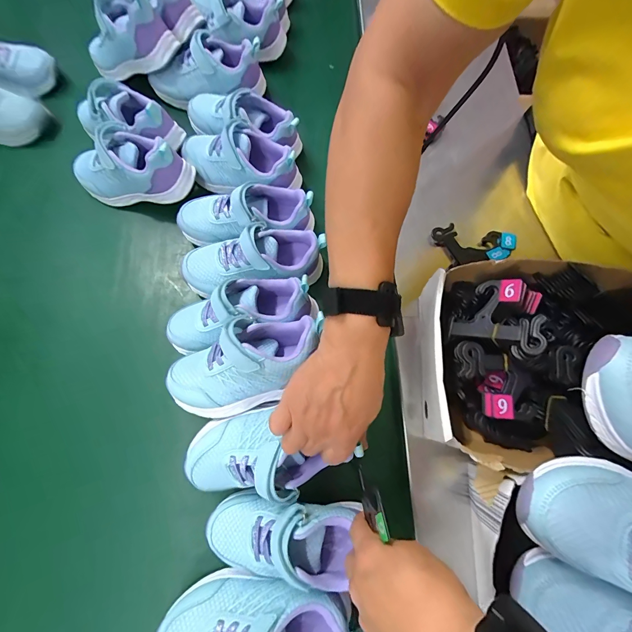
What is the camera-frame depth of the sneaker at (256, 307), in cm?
36.3
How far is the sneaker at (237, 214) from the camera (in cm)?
42.9
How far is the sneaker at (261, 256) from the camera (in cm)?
41.0
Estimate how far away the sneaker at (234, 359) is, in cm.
32.9
